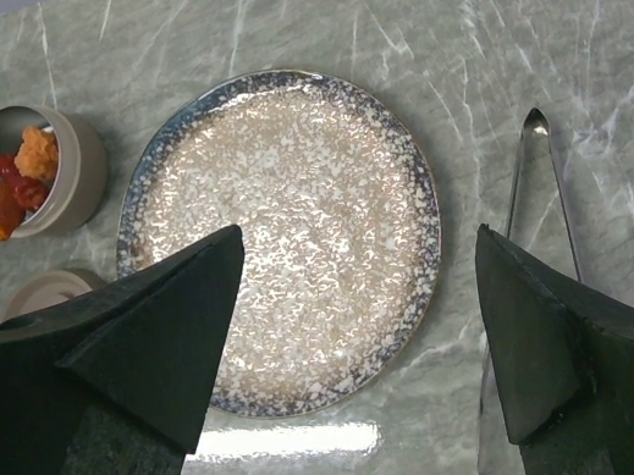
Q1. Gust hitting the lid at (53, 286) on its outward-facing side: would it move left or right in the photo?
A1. Right

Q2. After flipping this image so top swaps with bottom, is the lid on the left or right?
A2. Left

